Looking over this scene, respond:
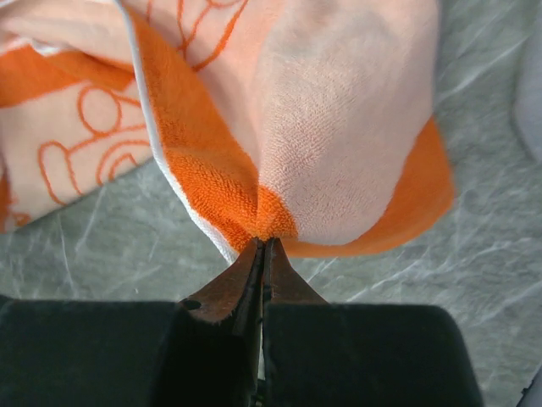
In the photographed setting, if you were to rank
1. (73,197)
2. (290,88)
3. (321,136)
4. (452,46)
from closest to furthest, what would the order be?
(321,136) → (290,88) → (452,46) → (73,197)

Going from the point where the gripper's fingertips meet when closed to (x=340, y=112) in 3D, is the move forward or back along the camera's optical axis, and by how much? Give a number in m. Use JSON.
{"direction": "forward", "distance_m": 0.038}

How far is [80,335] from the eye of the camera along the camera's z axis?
0.03 meters

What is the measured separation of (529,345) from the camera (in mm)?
313

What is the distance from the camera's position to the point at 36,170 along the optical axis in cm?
34.2

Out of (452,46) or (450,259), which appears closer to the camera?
(452,46)

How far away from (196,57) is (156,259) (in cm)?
21.5

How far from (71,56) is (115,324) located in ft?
1.07

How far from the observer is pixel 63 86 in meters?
0.31

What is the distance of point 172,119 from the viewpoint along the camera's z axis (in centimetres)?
22.2

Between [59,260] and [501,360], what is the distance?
0.49m

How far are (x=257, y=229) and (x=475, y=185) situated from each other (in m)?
0.22

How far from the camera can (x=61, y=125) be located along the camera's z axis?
0.32 metres

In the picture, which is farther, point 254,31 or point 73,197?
point 73,197

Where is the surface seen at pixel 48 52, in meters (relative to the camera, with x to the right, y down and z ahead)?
(-0.198, -0.129, 0.285)

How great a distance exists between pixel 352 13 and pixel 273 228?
0.550 ft

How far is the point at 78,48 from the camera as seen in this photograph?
28.0cm

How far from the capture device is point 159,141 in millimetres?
206

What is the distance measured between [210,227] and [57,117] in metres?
0.26

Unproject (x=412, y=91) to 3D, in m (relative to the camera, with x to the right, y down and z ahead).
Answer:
(0.091, -0.075, 0.225)

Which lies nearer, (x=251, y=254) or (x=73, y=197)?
(x=251, y=254)

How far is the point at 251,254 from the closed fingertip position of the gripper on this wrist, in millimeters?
33

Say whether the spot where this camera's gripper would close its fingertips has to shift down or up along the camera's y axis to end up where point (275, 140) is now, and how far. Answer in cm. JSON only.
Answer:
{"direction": "up", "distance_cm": 5.0}

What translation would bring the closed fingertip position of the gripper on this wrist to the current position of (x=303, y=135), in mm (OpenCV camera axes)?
(19, -53, 22)

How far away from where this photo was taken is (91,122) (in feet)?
1.03

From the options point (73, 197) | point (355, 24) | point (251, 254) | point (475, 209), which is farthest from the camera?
point (73, 197)

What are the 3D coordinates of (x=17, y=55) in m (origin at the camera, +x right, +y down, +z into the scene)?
(-0.243, -0.136, 0.308)
